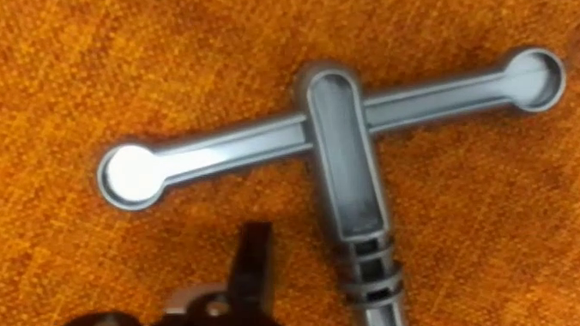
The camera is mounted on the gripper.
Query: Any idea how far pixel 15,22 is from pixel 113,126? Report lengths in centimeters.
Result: approximately 3.4 centimeters
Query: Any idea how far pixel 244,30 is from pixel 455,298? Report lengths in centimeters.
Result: approximately 9.2 centimeters
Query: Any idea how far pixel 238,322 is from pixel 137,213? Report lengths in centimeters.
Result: approximately 6.7 centimeters
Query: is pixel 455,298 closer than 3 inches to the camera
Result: no
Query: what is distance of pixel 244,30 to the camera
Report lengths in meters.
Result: approximately 0.166 meters
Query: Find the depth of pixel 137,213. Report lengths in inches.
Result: approximately 6.6 inches
